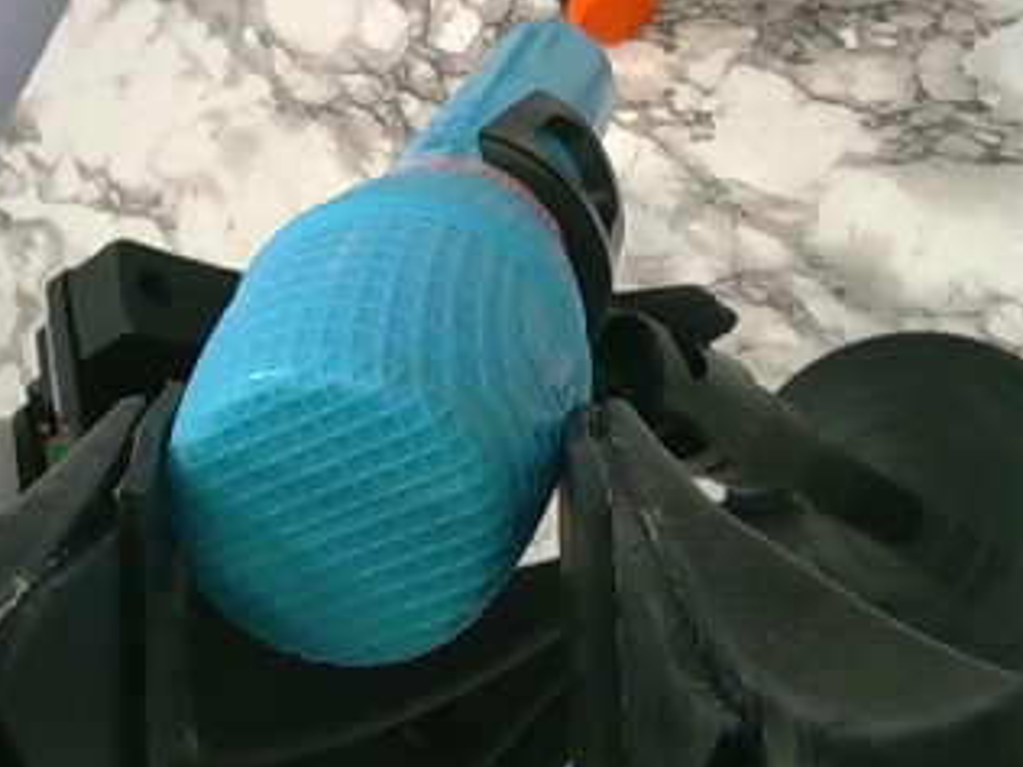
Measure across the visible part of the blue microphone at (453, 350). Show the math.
Actual size: about 4.0 cm
Endpoints: (259, 253), (572, 410)
Size in the image = sqrt((572 - 259)^2 + (410 - 253)^2) = 350 px
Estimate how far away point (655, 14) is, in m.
0.480
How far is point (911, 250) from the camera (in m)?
0.395
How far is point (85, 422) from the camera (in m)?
0.206
